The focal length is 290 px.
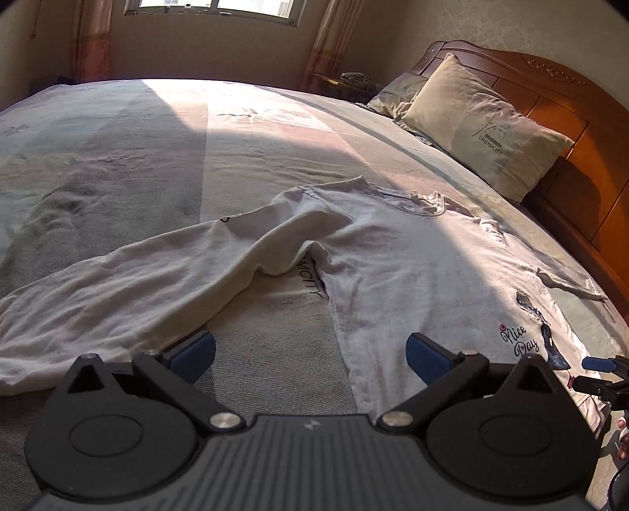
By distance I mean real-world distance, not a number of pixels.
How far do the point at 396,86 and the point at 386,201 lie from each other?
1342mm

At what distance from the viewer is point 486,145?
829mm

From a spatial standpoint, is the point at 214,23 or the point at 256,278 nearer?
the point at 256,278

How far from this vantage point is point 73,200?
0.27 m

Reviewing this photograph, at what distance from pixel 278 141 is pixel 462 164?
2.537 feet

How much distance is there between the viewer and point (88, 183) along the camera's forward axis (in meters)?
0.30

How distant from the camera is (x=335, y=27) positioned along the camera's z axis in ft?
5.66

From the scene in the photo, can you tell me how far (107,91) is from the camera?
72.7 centimetres

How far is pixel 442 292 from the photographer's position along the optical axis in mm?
335

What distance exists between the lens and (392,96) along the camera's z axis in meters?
1.38

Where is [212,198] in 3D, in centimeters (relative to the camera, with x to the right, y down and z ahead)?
(-12.5, -8.5, 34.7)

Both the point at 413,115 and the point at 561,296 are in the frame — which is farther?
the point at 413,115

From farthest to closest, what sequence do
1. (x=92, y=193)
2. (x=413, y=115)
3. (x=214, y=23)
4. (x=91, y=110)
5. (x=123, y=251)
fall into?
(x=214, y=23) → (x=413, y=115) → (x=91, y=110) → (x=92, y=193) → (x=123, y=251)

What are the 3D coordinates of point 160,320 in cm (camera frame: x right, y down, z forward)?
(-11.1, 4.0, 19.2)

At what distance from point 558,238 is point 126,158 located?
1.21m

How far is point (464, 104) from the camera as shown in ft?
2.86

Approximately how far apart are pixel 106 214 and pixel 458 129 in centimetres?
110.8

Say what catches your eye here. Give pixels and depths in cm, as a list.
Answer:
- bed (274, 130): 62.0 cm
